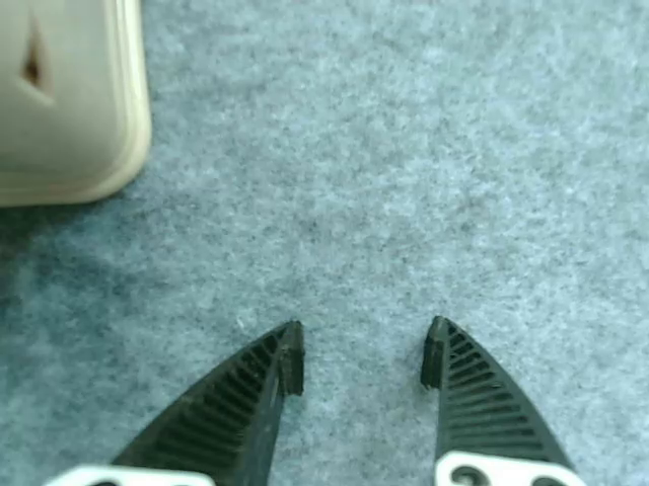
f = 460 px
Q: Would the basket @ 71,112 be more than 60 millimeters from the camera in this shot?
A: Yes.
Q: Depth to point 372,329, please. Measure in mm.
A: About 133 millimeters.
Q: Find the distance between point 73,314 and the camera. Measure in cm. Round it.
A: About 13 centimeters.
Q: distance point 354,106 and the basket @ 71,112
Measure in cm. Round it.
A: About 7 centimeters.
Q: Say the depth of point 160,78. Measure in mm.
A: About 133 millimeters.
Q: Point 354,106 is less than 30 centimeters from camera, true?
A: Yes.
